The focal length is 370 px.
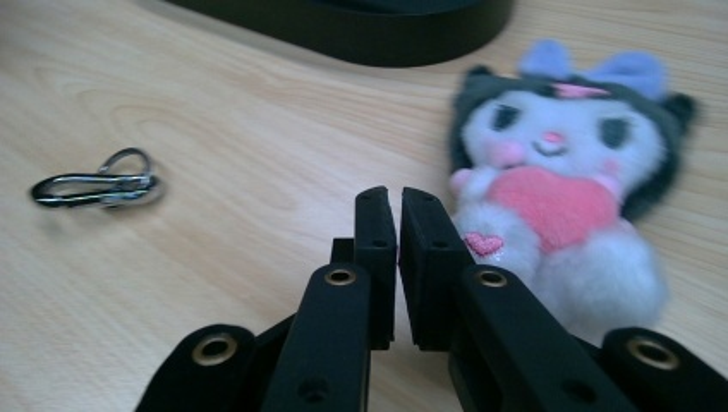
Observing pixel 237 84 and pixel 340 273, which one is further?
pixel 237 84

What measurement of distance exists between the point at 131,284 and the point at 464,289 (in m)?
0.131

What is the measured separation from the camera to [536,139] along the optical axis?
0.403 ft

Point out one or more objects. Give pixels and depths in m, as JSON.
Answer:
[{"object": "plush toy", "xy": [560, 172], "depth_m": 0.117}]

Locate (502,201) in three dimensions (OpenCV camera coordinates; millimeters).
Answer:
(37, -1, 98)

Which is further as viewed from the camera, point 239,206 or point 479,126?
point 239,206

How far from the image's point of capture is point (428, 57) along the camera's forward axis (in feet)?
0.665

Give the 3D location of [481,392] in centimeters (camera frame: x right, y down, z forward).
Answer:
(2.0, 3.2, 6.3)

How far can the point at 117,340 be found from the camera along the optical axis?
13.0cm

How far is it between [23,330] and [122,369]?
0.044 meters

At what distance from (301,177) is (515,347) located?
128 millimetres

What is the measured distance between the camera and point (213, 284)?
0.140 metres

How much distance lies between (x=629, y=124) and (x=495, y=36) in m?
0.120

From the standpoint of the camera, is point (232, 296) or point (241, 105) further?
point (241, 105)

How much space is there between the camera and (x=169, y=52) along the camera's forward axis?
0.749 feet

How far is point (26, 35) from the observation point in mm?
248

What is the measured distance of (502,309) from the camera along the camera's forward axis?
0.062 meters

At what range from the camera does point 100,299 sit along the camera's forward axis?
0.139 meters
